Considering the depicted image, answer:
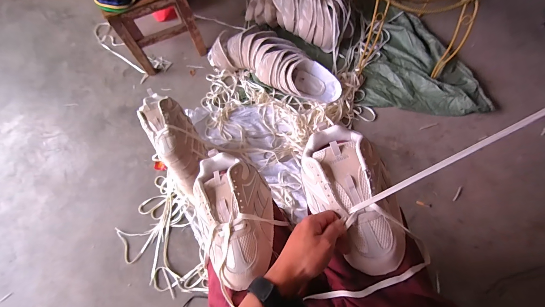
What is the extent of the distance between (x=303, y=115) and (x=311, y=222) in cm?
73.7

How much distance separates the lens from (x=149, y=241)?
913mm

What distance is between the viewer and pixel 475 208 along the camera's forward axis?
0.926 m

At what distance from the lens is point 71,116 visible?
113.7 cm

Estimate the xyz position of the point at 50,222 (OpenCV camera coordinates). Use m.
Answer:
(-0.857, 0.267, 0.953)

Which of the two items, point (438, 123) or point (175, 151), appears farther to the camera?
point (438, 123)

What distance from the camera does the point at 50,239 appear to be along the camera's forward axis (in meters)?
0.937

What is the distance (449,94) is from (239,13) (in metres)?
1.154

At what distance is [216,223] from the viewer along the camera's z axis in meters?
0.440

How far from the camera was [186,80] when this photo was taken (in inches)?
47.43

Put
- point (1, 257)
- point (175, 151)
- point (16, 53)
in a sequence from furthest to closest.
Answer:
point (16, 53) → point (1, 257) → point (175, 151)

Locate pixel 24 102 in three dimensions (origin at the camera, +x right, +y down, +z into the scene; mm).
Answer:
(-1188, -242, 1183)

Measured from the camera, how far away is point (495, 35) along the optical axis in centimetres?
120.9

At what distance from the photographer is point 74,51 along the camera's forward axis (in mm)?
1256

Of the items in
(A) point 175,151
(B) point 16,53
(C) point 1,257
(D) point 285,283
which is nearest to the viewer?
(D) point 285,283

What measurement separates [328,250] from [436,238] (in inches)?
31.70

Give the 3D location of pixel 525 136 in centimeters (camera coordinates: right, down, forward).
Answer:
(104.1, -7.2, 101.6)

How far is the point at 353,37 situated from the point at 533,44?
960 millimetres

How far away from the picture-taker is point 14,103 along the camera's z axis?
46.60 inches

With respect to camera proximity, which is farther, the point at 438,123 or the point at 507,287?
the point at 438,123

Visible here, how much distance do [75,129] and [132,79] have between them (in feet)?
1.116

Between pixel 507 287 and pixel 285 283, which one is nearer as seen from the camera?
pixel 285 283

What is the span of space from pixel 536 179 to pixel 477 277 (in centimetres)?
50.0
